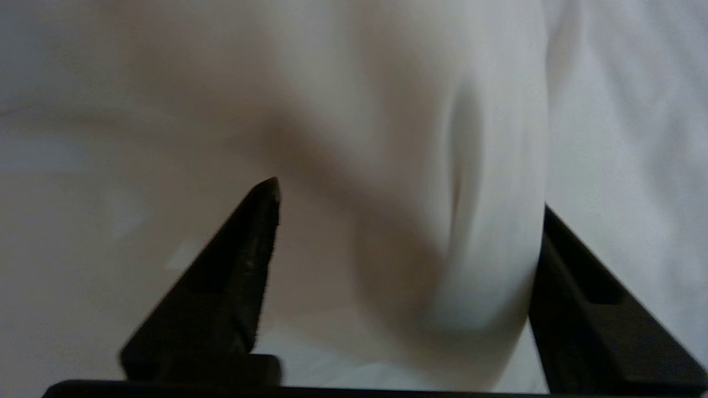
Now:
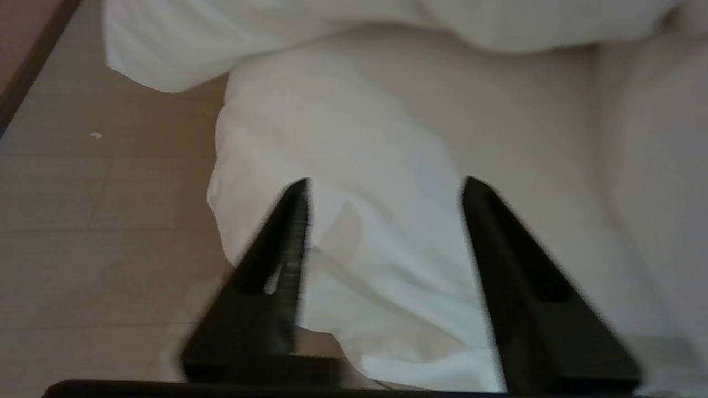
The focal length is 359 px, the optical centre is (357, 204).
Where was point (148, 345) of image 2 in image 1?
out of view
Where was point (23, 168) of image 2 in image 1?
out of view
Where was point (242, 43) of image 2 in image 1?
out of view
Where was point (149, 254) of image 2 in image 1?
out of view
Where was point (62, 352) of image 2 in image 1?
out of view
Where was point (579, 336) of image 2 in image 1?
on the gripper
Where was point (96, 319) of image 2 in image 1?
out of view
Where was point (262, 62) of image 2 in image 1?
out of view
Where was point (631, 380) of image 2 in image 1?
on the gripper
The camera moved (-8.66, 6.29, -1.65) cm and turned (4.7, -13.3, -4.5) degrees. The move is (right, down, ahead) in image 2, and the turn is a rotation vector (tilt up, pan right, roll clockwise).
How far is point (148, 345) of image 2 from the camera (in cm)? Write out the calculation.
Match in image 1: out of view, so can't triangulate
Depth by eye ≈ 62.5 cm
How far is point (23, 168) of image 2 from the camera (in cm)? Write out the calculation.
Match in image 1: out of view, so can't triangulate
Depth by eye ≈ 77.2 cm
